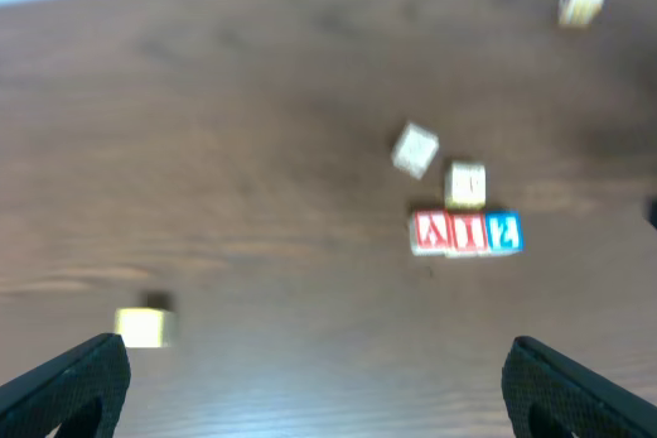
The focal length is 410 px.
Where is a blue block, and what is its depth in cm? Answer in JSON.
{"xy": [503, 224], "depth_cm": 35.4}
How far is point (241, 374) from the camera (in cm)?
35.9
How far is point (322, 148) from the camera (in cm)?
41.1
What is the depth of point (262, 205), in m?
0.40
